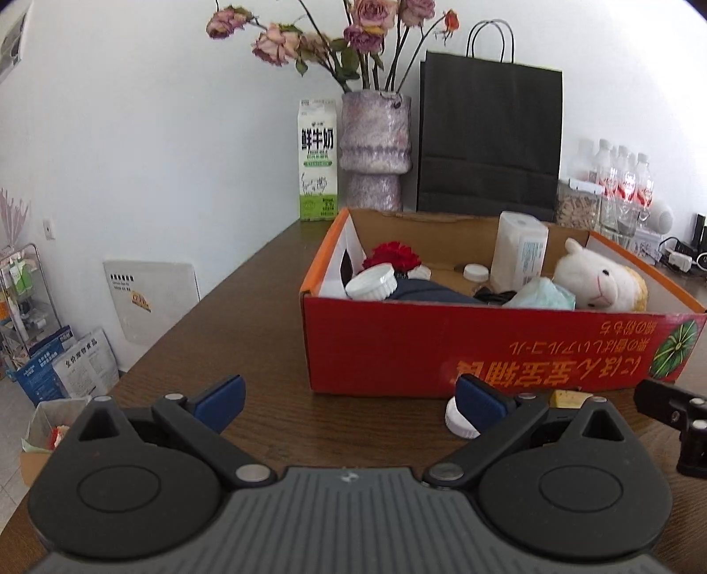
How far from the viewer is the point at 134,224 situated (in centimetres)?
81.5

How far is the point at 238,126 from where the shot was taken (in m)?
0.653

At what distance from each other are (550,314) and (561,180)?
47.8 cm

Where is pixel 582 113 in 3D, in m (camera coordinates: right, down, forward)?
(0.498, -0.392, 0.499)

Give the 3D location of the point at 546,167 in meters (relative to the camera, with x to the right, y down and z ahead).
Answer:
(0.345, -0.226, 0.476)

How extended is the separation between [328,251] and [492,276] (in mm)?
203

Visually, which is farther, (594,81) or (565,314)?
(594,81)

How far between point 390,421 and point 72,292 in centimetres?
145.0

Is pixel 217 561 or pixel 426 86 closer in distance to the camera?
pixel 217 561

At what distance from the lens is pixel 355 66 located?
0.471 m

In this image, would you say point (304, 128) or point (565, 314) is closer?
point (565, 314)

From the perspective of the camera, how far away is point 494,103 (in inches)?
18.24

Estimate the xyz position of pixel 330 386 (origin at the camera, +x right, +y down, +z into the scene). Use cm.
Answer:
(-1.3, 5.6, 20.0)

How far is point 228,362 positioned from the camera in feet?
0.772

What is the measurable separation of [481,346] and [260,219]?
675mm

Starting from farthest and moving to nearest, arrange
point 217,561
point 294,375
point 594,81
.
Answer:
point 594,81 → point 294,375 → point 217,561

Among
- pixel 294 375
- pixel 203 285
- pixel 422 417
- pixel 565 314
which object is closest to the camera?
pixel 565 314

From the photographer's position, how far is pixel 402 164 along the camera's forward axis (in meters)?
0.541

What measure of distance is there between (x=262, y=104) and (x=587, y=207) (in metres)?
0.706

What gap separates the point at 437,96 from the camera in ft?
1.564

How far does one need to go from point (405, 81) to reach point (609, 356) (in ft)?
1.955

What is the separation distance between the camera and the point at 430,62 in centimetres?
45.4

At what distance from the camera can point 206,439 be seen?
70 mm
